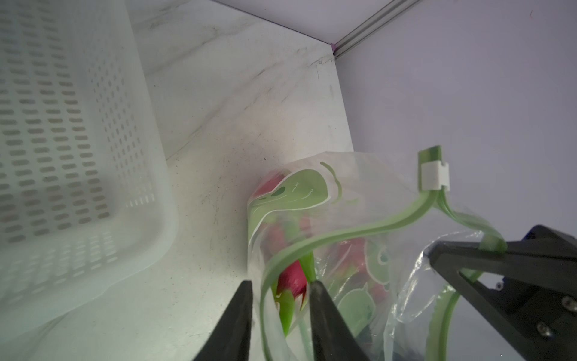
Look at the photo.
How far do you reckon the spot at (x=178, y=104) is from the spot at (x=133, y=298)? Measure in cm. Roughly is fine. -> about 25 cm
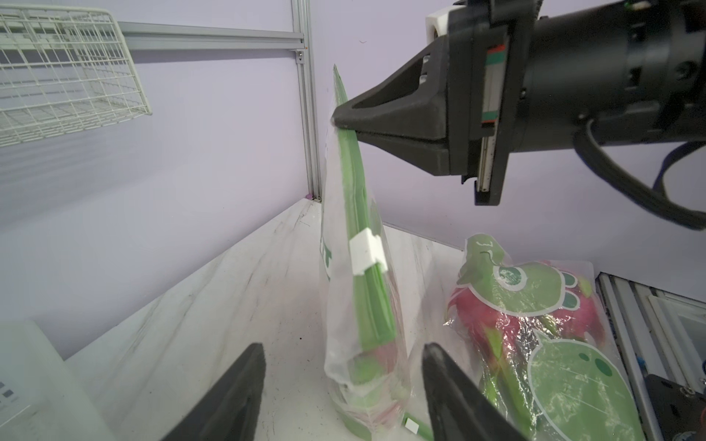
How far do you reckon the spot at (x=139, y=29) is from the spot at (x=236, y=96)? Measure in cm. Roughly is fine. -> about 18 cm
